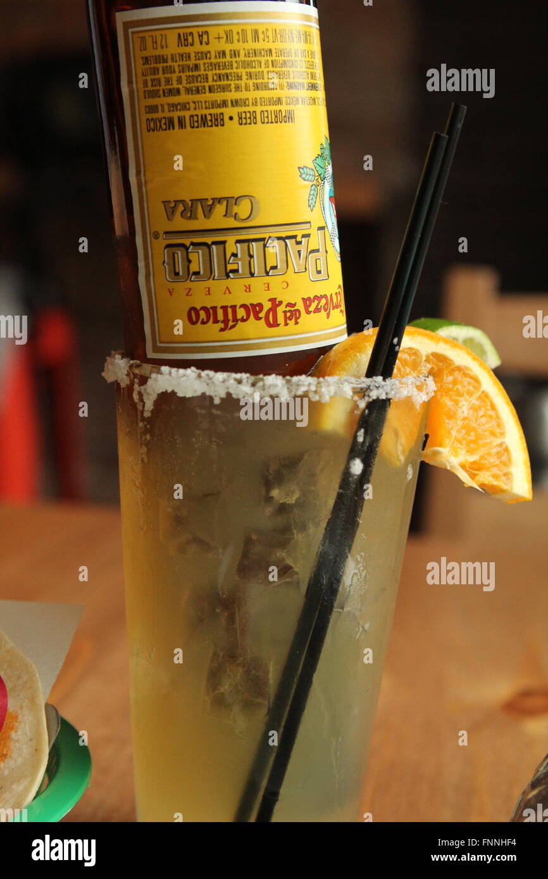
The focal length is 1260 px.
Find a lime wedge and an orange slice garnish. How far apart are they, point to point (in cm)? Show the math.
Lime wedge: pixel (462, 338), depth ≈ 39.1 cm
Orange slice garnish: pixel (452, 411), depth ≈ 34.9 cm
Gap across the image ≈ 2.6 cm
Depth gap = 39.1 - 34.9 = 4.2 cm
Distance = sqrt(gap across the image^2 + depth gap^2) = sqrt(2.6^2 + 4.2^2) = 4.9 cm
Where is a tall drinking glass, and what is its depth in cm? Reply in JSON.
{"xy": [250, 579], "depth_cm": 33.4}
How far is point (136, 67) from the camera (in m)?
0.326
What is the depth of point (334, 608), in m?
0.338
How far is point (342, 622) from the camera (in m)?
0.340
